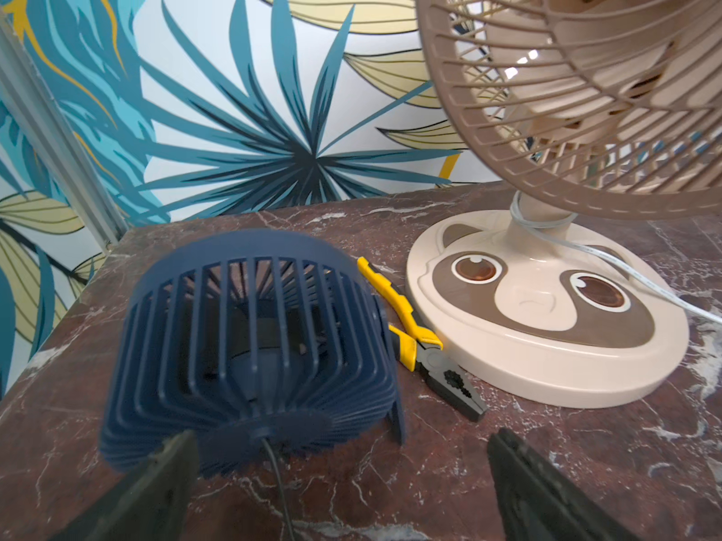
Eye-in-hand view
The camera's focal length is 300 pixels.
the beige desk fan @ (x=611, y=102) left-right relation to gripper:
right
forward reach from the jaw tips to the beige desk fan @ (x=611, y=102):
9.4 centimetres
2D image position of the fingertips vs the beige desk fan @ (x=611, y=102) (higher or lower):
lower
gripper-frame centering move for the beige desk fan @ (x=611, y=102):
12.4 centimetres to the right, 8.9 centimetres up
